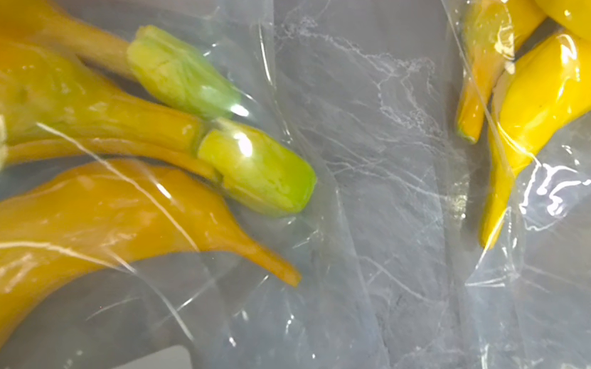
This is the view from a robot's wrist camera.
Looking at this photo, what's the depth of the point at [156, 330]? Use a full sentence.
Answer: Measured from the camera, the point at [156, 330] is 183 millimetres away.
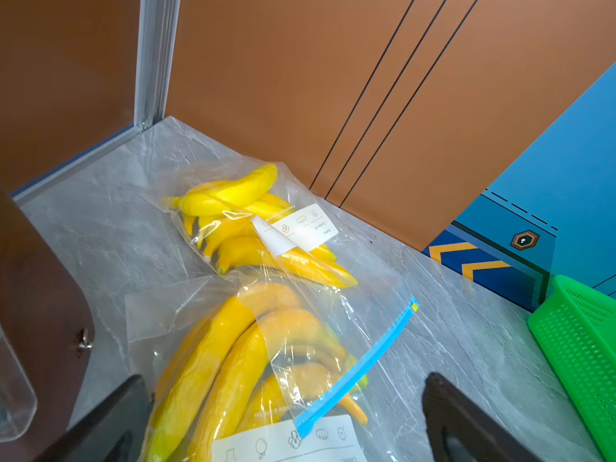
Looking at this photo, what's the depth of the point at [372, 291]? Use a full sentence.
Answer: Measured from the camera, the point at [372, 291] is 444 millimetres away.
